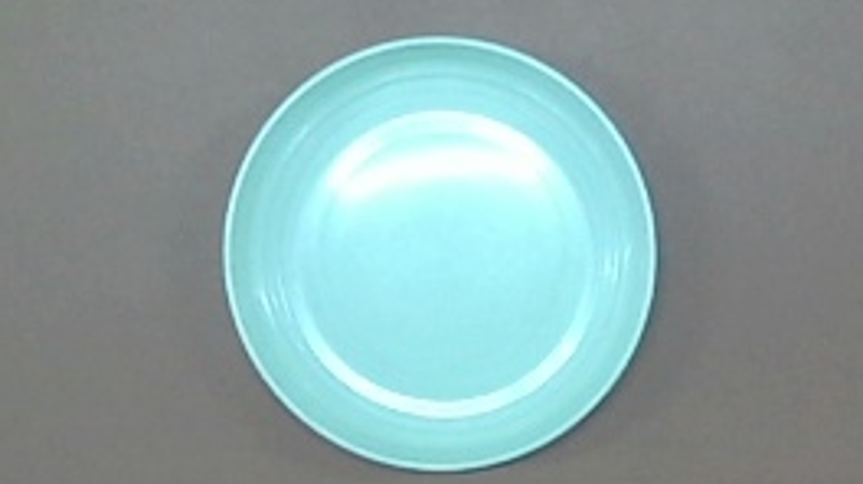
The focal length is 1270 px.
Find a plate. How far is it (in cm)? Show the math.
Pixel: (439, 217)
Edges: (441, 37), (441, 469)
Size in pixels = 469 - 37 = 432 px
True size ≈ 19.8 cm
Distance from the camera = focal length · true size / size in pixels = 1270 · 19.8 / 432 = 58.2 cm
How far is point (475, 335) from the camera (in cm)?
60.4
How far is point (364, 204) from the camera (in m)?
0.595
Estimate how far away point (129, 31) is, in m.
0.590
